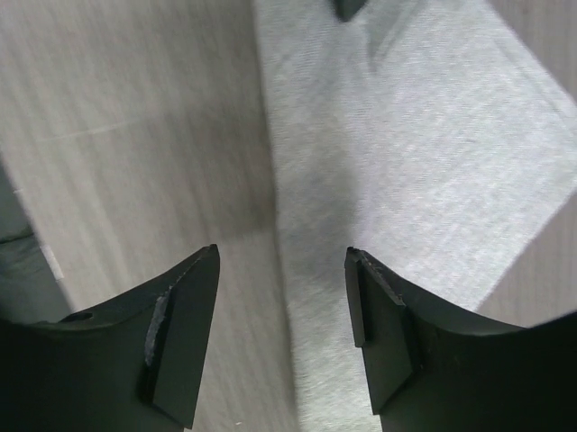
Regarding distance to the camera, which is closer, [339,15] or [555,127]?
[339,15]

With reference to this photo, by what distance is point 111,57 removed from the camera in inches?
5.90

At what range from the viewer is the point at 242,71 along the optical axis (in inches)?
6.49

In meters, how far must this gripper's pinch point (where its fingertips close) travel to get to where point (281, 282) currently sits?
0.056

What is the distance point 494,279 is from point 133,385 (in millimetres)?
244

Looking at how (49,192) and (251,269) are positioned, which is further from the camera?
(251,269)

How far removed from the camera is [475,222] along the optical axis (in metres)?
0.224

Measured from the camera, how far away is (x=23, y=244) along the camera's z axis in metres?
0.164

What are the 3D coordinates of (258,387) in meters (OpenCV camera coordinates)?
(-0.020, 0.107, 0.218)

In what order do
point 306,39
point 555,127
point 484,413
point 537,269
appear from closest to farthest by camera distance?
point 484,413 → point 306,39 → point 555,127 → point 537,269

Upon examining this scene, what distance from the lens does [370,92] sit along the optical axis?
18.3 cm

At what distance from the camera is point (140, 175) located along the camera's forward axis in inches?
6.55

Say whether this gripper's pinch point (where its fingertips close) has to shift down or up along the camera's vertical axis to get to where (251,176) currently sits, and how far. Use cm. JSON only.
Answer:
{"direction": "up", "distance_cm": 3.8}

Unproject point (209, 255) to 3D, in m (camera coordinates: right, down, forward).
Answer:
(-0.030, 0.015, 0.133)

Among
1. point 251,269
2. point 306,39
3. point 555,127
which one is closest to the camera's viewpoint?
point 306,39

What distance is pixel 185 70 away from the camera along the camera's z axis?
0.521 feet

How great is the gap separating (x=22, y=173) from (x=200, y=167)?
0.077 meters

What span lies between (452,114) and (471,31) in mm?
44

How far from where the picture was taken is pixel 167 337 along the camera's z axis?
88 millimetres

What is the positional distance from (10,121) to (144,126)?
0.175 feet

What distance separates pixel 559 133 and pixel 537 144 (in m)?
0.017

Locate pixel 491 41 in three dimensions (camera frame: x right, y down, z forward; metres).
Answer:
(0.112, -0.096, 0.193)

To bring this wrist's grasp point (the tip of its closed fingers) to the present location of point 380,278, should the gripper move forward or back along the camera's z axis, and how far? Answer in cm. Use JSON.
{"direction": "back", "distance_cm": 4.3}

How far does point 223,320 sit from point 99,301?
0.065 meters

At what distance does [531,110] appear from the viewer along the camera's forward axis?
212mm

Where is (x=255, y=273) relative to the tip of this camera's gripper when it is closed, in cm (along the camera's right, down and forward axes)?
(-1.6, 1.4, 4.6)

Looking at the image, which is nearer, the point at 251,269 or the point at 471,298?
the point at 251,269
